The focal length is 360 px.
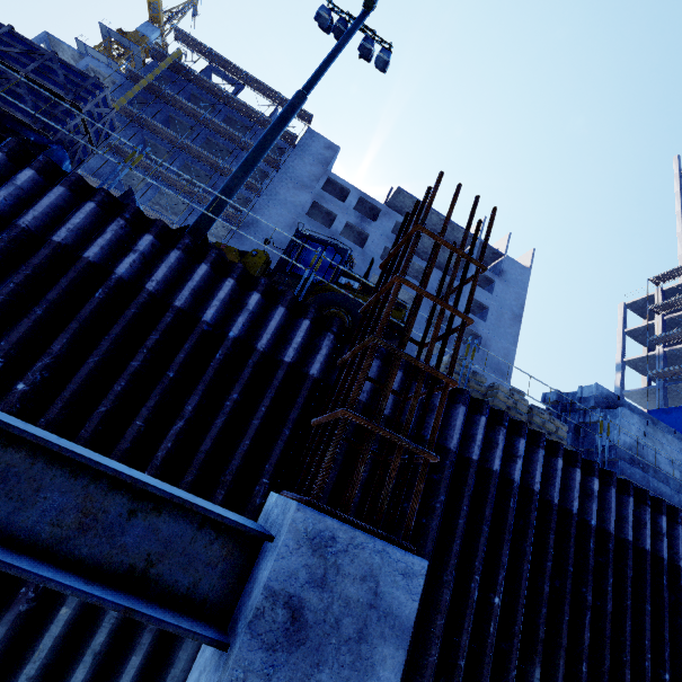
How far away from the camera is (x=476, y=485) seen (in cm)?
689

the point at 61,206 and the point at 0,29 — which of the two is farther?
the point at 0,29

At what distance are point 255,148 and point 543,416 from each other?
9592 millimetres

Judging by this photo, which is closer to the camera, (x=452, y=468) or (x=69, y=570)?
(x=69, y=570)

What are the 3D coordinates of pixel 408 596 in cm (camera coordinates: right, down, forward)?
(26, 100, 143)

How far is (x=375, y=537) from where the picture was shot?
1492 mm

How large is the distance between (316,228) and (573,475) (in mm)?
32910

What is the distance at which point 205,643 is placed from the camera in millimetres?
1265

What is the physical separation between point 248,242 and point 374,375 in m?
29.7

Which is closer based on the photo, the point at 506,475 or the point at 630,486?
the point at 506,475

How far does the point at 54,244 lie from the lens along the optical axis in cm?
545

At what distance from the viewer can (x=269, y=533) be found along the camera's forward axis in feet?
4.91

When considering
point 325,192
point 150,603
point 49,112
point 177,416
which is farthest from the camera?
point 325,192

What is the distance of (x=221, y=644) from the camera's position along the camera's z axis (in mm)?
1280

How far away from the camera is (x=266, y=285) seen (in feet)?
21.3

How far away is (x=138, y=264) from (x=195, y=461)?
3303 mm

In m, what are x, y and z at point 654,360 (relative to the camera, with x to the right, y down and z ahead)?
(33.03, 1.95, 38.49)

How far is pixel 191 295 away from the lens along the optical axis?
598 cm

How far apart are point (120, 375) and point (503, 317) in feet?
140

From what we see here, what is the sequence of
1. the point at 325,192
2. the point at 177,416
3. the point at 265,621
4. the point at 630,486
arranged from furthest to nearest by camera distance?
the point at 325,192
the point at 630,486
the point at 177,416
the point at 265,621

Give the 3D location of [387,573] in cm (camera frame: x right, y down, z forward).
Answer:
(18, 91, 143)

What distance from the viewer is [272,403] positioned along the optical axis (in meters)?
5.93

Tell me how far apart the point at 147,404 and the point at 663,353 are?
47.2 meters
